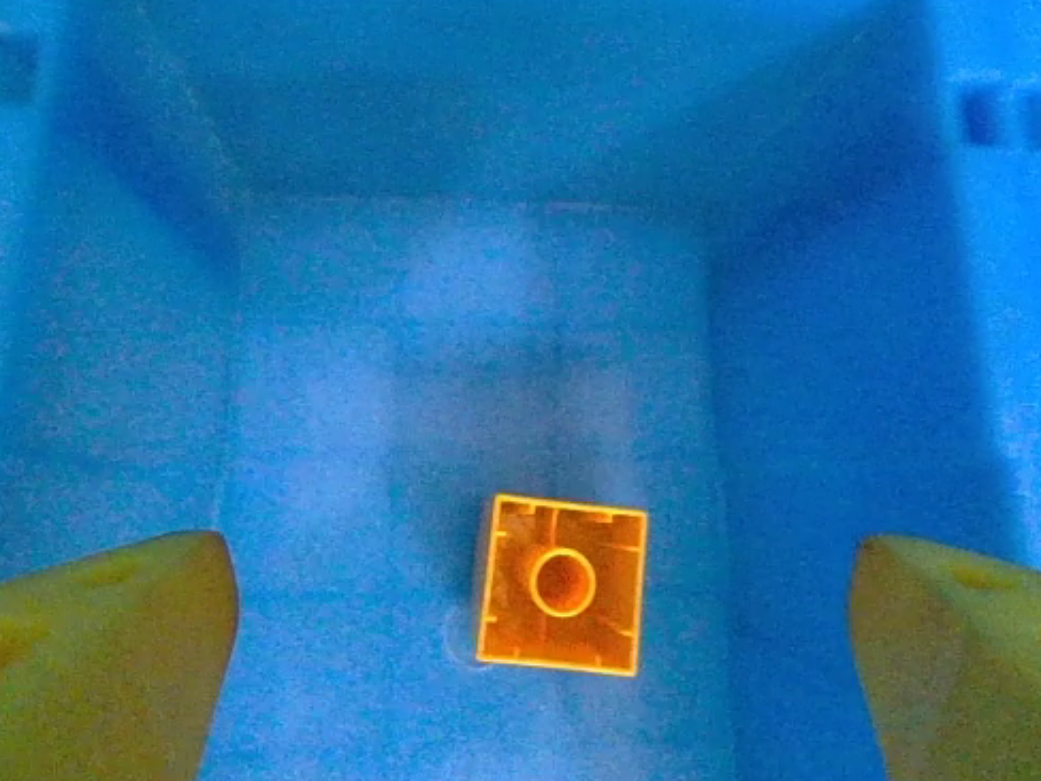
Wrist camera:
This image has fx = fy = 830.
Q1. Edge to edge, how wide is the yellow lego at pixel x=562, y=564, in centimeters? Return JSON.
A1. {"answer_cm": 3.2}

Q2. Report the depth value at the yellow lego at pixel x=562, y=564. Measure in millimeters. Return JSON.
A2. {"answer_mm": 173}

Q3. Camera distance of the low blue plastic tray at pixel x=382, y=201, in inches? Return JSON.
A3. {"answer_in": 8.8}

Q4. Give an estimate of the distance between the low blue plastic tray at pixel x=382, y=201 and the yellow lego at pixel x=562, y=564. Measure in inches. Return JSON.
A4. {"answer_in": 4.2}

